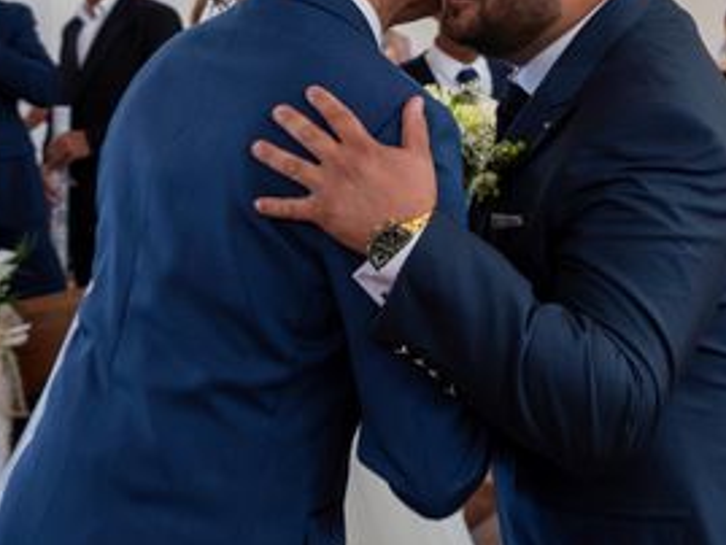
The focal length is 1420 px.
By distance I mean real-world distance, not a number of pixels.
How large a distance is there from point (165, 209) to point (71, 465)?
0.29 m

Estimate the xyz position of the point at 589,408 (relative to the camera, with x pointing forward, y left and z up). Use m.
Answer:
(1.37, -0.22, -0.13)

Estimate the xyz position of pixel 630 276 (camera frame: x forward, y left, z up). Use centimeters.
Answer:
(143, -27, 0)

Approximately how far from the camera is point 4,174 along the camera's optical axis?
499 cm

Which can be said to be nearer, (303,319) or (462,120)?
(303,319)

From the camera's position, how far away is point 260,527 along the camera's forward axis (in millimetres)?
1467

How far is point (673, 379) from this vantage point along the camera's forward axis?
1.44 metres

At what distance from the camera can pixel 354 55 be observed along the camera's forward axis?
1.45 metres

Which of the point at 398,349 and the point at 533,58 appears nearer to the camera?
the point at 398,349

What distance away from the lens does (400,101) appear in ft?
4.70

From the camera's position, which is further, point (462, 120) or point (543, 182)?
point (462, 120)

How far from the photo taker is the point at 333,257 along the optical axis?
1.42 meters

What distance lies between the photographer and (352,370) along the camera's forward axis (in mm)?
1514

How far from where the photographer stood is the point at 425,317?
1.35 metres

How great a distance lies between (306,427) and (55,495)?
27cm

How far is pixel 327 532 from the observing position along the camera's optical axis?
5.06 ft

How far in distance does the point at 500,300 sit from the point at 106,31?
4.14m

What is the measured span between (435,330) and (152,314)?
11.9 inches

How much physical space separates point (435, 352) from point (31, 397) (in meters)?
2.86

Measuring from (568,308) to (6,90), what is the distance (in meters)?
3.80

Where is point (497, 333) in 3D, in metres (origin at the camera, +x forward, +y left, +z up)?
(1.36, -0.13, -0.06)
